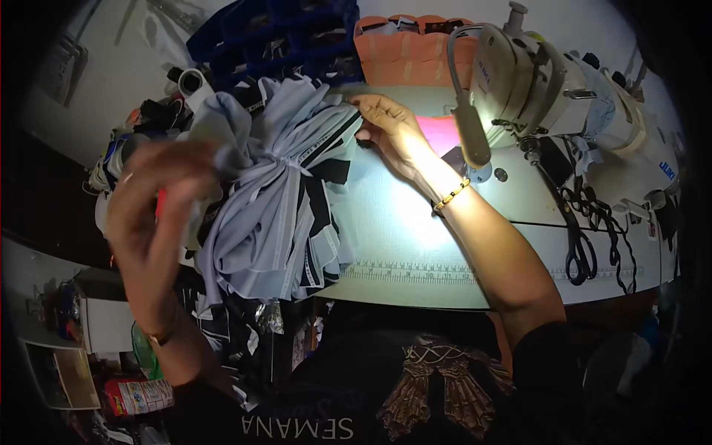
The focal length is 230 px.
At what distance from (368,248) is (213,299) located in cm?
20.8

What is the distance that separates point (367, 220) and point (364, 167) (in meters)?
0.082

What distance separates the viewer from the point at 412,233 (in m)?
0.301

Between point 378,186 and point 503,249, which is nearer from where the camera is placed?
point 503,249

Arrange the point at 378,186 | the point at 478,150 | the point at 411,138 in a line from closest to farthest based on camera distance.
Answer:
the point at 478,150, the point at 411,138, the point at 378,186

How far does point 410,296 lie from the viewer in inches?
11.04

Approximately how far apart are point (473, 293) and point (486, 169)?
0.185m

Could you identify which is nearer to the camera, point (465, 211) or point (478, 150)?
point (478, 150)

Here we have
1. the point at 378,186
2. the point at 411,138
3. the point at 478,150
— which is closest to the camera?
the point at 478,150

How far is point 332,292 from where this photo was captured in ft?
1.002

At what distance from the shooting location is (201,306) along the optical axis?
22.32 inches

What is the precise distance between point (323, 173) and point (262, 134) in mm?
81

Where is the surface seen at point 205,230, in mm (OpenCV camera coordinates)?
(-128, -2, 177)

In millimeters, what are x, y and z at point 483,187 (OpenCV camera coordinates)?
(201, -66, 287)

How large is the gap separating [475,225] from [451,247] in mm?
60

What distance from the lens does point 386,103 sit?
0.257 meters

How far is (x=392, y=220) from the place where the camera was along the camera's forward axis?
311mm

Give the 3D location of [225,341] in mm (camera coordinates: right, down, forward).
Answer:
(-399, 358, 606)

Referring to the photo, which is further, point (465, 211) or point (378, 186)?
point (378, 186)

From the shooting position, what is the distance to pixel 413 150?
0.251 metres

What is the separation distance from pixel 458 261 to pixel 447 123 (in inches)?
9.08

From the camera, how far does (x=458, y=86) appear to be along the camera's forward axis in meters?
0.134

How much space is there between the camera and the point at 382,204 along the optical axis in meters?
0.319
